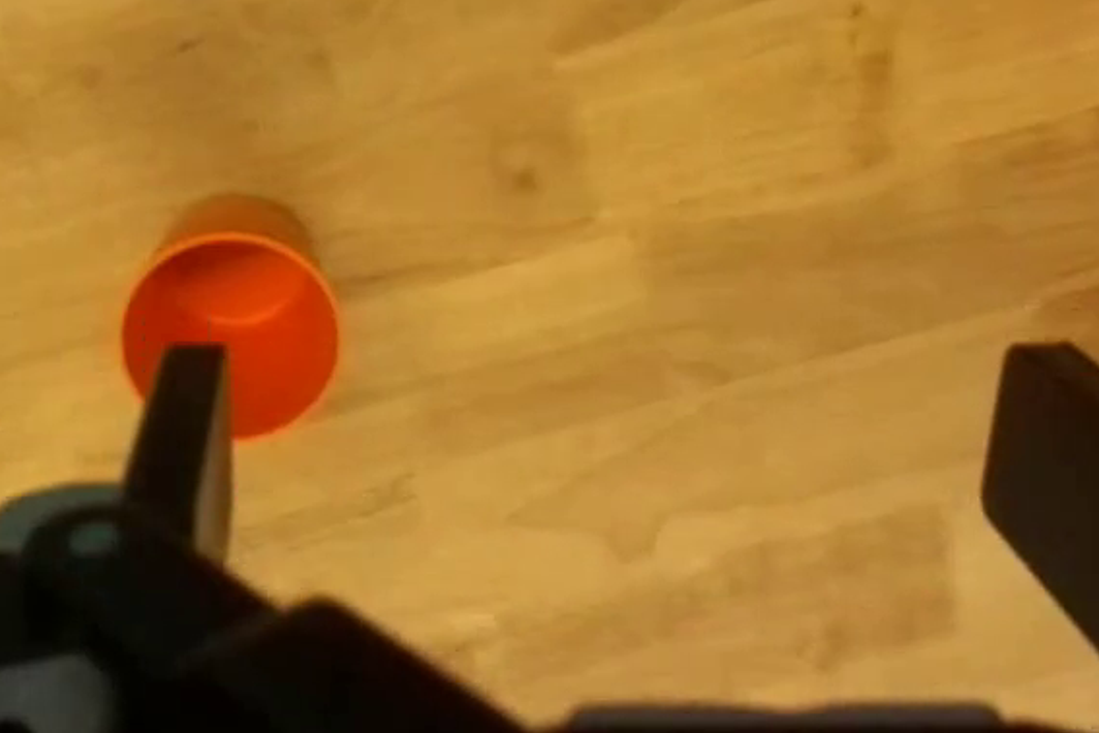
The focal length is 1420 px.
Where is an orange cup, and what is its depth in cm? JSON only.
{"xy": [229, 287], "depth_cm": 56.0}
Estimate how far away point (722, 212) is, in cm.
56.7
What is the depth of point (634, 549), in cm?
61.2
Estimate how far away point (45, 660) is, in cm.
11.0
